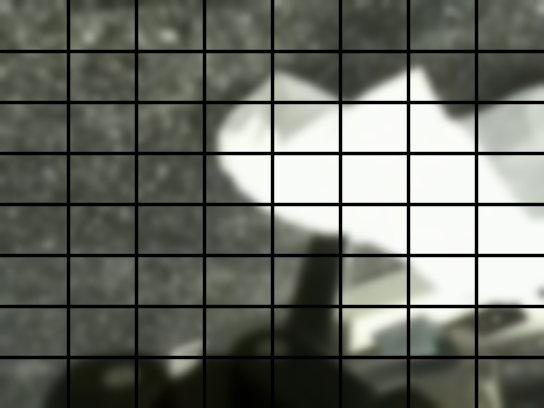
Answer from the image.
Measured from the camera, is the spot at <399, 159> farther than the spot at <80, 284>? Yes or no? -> No.
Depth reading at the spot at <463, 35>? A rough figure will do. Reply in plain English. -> In camera coordinates, the spot at <463, 35> has a depth of 11 inches.
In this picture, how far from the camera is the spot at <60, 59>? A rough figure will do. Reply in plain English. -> The depth of the spot at <60, 59> is 11 inches.
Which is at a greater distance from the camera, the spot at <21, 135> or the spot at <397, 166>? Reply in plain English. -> Between the spot at <21, 135> and the spot at <397, 166>, the greater distance from the camera belongs to the spot at <21, 135>.
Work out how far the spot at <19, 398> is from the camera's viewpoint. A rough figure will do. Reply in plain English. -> The spot at <19, 398> has a depth from the camera of 20 inches.
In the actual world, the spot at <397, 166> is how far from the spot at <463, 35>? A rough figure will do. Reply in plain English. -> The distance separating the spot at <397, 166> and the spot at <463, 35> is roughly 3 inches.
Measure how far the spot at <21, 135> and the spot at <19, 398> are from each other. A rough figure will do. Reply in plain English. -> The vector from the spot at <21, 135> to the spot at <19, 398> has a length of 9 inches.
